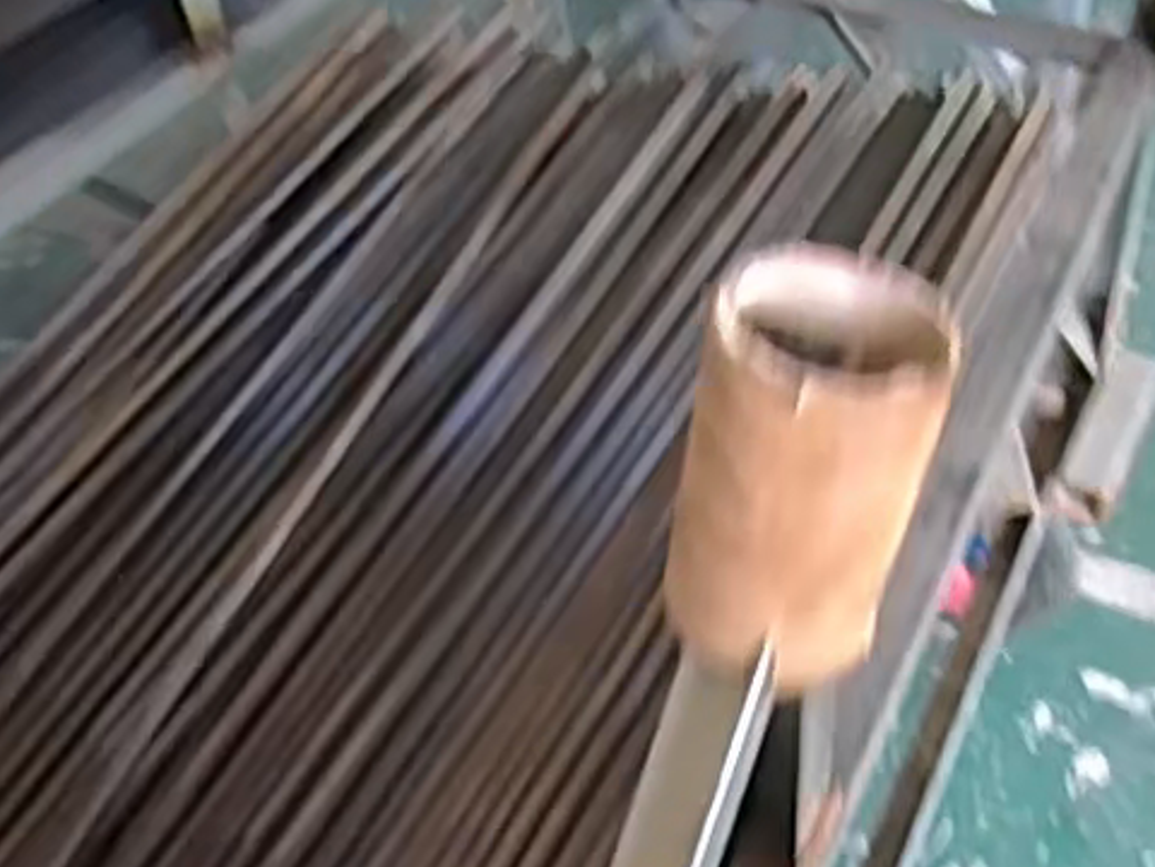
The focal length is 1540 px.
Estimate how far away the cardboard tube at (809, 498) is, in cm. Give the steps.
Endpoints: (869, 258), (776, 693)
Real span ≈ 16.7 cm
Span in pixels = √((869 - 776)² + (693 - 258)²) = 445 px
Depth = focal length · real span / span in pixels = 1540 · 16.7 / 445 = 57.8 cm
